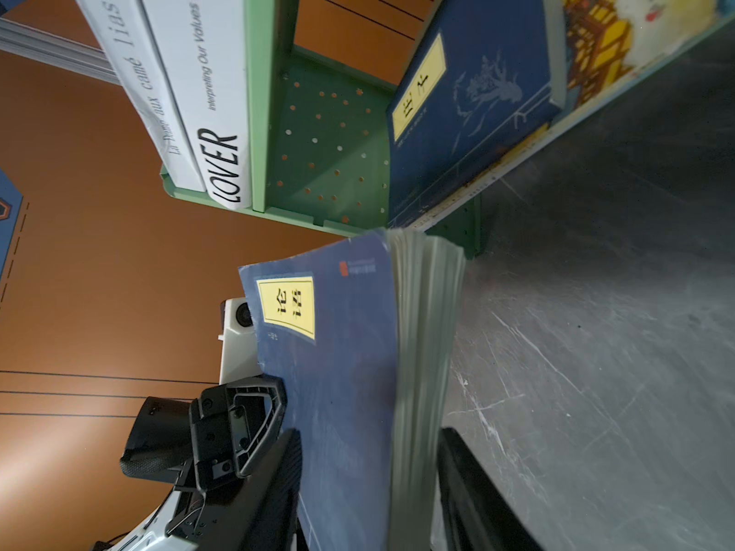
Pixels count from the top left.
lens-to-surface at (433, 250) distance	3.6 in
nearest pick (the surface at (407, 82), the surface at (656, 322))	The surface at (656, 322)
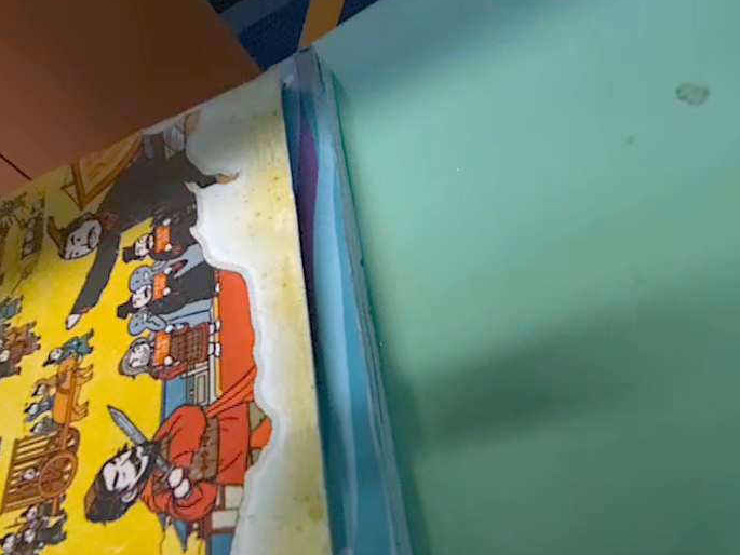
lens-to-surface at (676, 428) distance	4.8 in
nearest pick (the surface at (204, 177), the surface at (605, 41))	The surface at (605, 41)
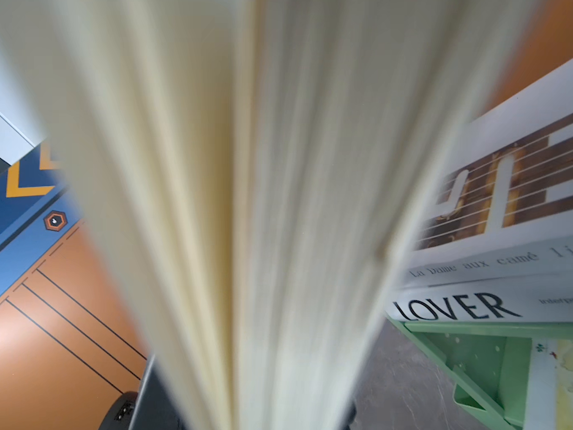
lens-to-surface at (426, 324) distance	10.8 in
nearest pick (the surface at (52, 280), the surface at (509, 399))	The surface at (509, 399)
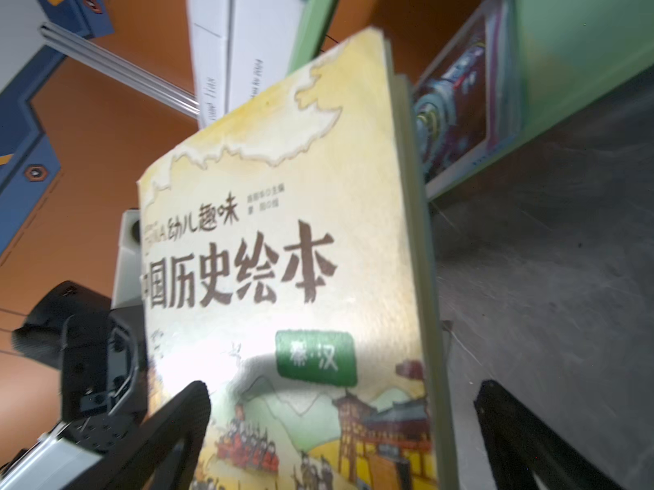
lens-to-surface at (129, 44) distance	29.1 in
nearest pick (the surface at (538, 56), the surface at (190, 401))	The surface at (190, 401)
